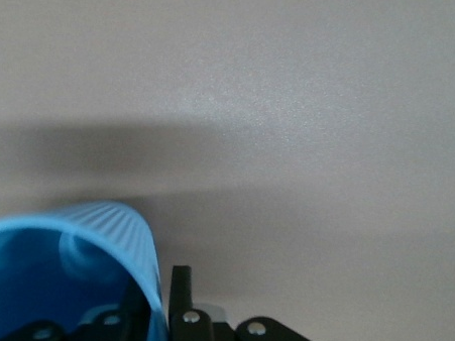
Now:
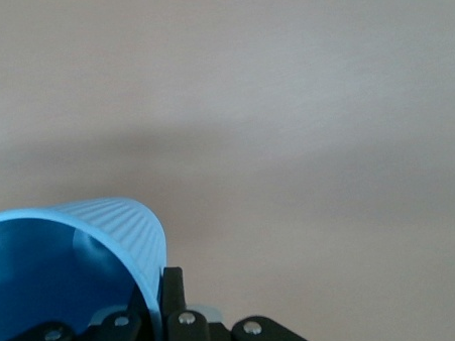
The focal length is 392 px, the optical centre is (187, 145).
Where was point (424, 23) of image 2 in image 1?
[264, 21]
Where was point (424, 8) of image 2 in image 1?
out of view
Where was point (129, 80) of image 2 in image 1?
out of view
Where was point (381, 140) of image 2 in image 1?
[178, 217]
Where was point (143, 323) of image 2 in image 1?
on the gripper
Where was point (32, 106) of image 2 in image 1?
out of view
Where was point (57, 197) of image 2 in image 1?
out of view
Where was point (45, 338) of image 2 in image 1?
on the gripper
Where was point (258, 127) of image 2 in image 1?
out of view
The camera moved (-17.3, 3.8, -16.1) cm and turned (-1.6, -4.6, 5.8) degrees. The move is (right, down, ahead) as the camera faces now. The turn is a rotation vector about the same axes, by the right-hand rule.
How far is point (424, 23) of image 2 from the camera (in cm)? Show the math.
Match in image 1: (264, 21)
Lens distortion: small
Without the rotation = (264, 21) rotated by (1.6, 4.6, -5.8) degrees = (284, -3)
Disparity in x = 284 - 424 = -140 px
Pixels from centre = 284 - 187 = 97 px
Depth = (focal length * move right - pixels from centre * move ahead) / disparity = (392 * (-17.3) - 97 * (-16.1)) / (-140) = (-6781.6 - (-1561.7)) / (-140) = -5219.9 / (-140) = 37.3 cm
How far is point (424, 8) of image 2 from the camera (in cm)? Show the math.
Match in image 1: out of view, so can't triangulate
Depth by eye ~ 36.4 cm
